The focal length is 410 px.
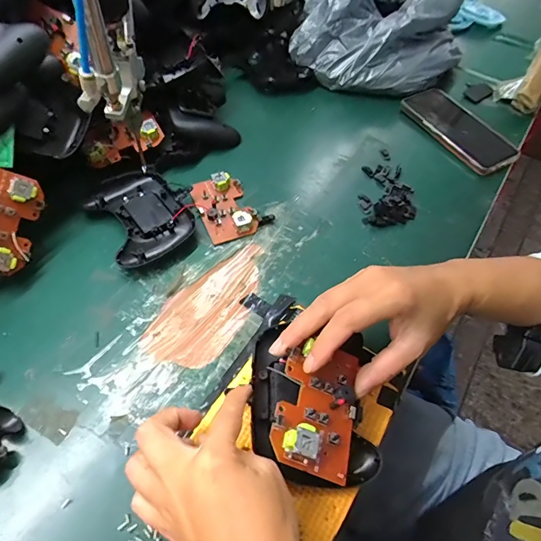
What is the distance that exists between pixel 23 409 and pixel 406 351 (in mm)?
299

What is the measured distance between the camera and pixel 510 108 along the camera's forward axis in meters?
0.597

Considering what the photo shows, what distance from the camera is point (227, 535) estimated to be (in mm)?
204

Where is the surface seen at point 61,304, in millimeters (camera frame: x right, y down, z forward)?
(-195, 32, 383)

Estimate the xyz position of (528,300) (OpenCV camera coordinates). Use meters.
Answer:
(0.209, 0.024, 0.327)

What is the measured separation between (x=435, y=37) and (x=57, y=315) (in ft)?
2.090

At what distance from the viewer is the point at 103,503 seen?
28.9 cm

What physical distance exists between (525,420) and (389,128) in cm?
100.0

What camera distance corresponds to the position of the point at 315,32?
60.0 centimetres

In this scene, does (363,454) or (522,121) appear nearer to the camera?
(363,454)

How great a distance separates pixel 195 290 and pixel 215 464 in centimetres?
20.3

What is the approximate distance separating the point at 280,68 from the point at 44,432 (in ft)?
1.873

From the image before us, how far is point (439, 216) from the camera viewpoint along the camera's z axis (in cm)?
47.5

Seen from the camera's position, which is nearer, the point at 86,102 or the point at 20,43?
the point at 86,102

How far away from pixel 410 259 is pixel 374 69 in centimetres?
30.9

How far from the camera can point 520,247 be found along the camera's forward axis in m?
1.515

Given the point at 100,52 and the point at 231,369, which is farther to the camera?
the point at 231,369

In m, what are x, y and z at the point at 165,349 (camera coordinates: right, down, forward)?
(-0.092, 0.069, 0.359)

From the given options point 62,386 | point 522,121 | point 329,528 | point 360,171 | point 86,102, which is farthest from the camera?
point 522,121

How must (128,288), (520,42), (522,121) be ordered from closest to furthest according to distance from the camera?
1. (128,288)
2. (522,121)
3. (520,42)

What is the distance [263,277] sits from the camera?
414mm

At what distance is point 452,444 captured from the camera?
16.93 inches

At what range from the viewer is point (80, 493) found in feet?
0.961
